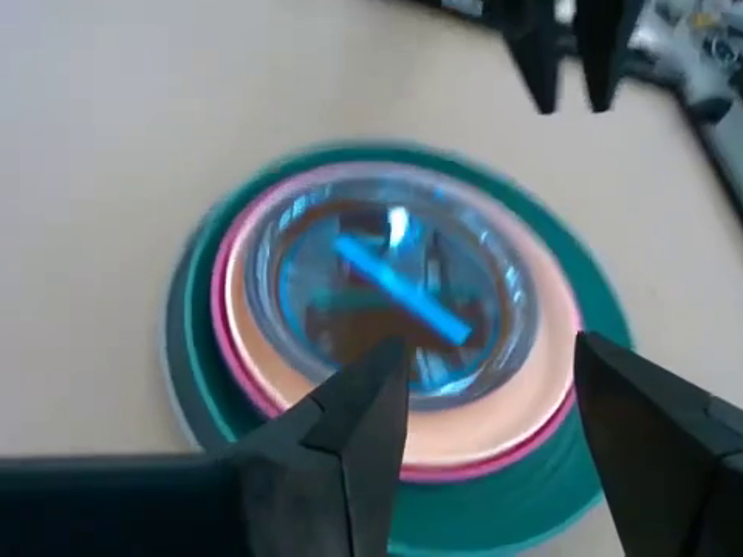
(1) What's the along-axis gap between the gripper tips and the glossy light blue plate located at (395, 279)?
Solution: Close to 17.2cm.
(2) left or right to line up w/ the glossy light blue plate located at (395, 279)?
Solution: Hmm, left.
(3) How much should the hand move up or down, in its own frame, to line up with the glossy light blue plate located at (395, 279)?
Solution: The gripper should go 4.4cm down.
